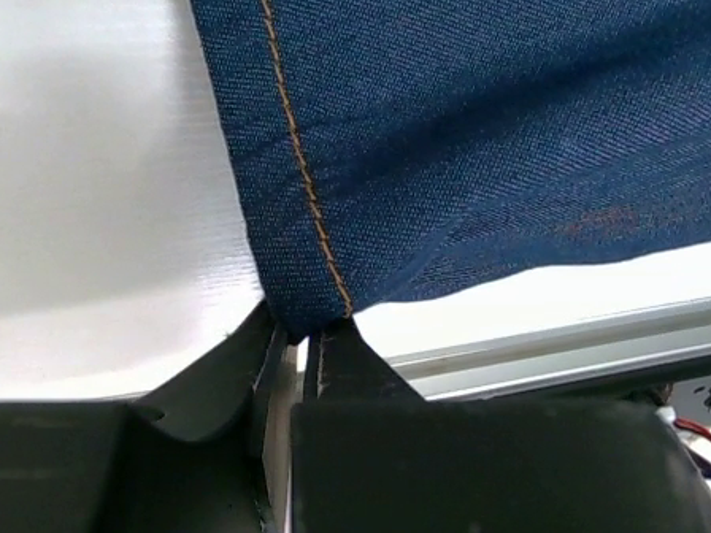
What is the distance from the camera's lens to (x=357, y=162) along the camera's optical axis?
0.142 meters

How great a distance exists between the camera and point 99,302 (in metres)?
0.170

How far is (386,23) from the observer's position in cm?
12.4

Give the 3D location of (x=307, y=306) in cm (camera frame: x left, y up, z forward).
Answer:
(1.0, -0.8, 12.7)

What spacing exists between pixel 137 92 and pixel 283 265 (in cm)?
4.9

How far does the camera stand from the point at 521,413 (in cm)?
3.5

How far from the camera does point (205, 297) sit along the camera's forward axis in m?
0.180

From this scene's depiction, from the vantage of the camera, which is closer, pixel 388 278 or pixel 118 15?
pixel 118 15

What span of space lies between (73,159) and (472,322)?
14.8cm

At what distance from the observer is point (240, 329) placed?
0.112 meters

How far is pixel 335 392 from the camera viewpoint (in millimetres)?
85

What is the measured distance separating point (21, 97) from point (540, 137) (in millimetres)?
112

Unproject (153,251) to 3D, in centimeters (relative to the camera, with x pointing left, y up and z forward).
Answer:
(5.3, 0.4, 16.0)

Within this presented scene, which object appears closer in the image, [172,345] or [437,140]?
[437,140]

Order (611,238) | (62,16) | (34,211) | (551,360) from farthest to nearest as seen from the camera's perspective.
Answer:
1. (551,360)
2. (611,238)
3. (34,211)
4. (62,16)

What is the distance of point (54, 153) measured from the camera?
0.130m

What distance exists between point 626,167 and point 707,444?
0.274 metres

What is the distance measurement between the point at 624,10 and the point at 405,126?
0.053 metres

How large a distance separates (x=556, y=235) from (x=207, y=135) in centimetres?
10.5

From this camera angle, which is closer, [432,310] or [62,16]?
[62,16]

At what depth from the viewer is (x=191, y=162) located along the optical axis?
142 mm

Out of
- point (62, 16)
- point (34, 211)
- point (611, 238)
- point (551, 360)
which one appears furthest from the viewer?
point (551, 360)

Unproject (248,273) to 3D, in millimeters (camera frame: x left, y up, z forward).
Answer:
(31, -2, 177)
